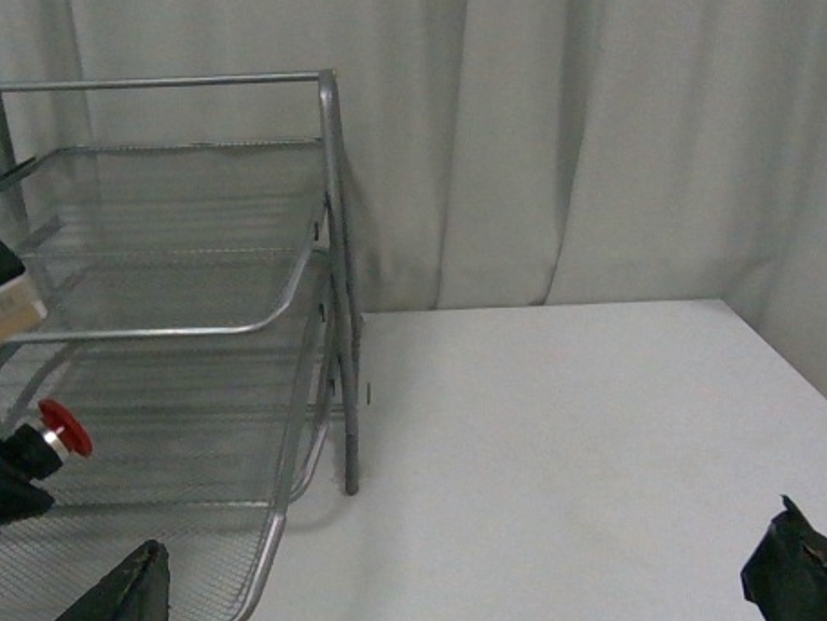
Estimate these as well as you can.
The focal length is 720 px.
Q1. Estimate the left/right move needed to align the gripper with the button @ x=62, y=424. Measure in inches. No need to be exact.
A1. Left 7in.

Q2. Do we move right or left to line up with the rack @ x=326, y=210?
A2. Left.

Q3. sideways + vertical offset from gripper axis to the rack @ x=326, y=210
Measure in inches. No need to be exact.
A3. Left 2in, down 3in.

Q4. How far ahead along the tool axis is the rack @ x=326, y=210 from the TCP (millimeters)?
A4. About 377mm.

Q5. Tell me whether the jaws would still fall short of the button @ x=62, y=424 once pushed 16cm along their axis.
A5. Yep.

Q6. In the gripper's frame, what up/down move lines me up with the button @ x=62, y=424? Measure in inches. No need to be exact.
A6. Down 5in.

